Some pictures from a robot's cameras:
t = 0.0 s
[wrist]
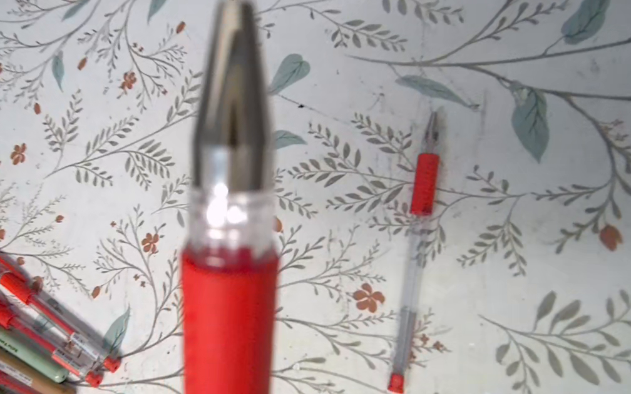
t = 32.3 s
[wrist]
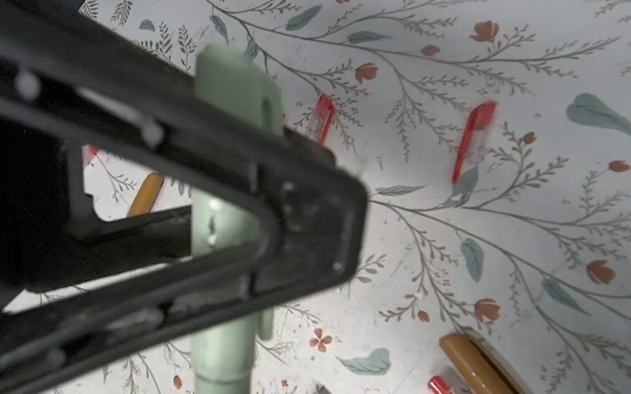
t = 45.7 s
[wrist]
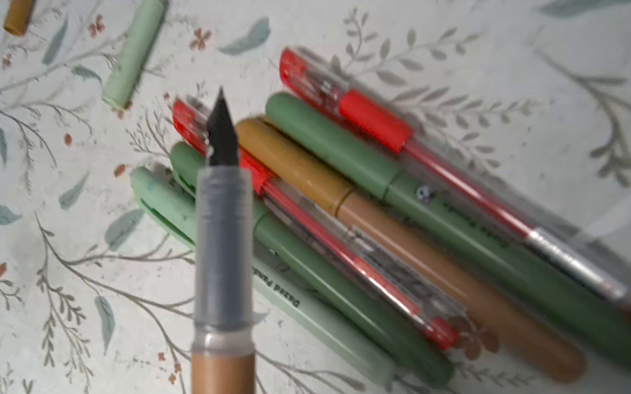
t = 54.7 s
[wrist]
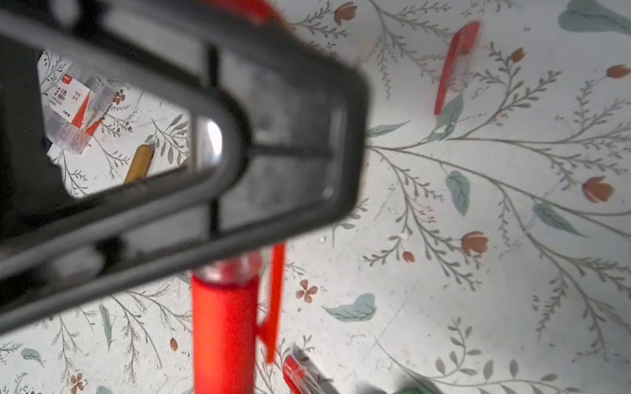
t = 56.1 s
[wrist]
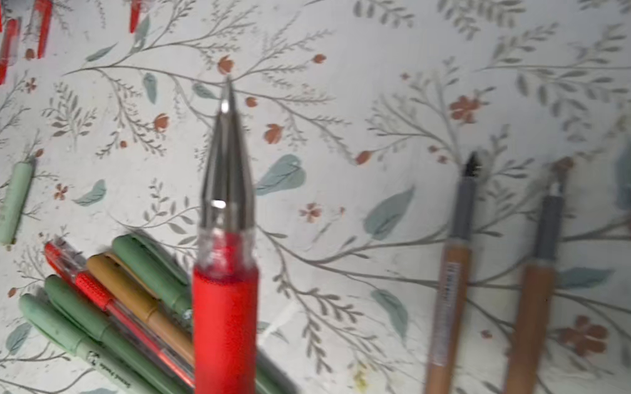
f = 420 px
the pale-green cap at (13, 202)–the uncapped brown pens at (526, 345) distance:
311 mm
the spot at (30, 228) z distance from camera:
266 mm
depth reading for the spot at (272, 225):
233 mm
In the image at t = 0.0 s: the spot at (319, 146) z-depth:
254 mm
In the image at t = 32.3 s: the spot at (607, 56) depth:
284 mm
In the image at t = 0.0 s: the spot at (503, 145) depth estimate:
237 mm
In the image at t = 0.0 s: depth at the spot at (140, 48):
293 mm
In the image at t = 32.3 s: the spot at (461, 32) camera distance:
312 mm
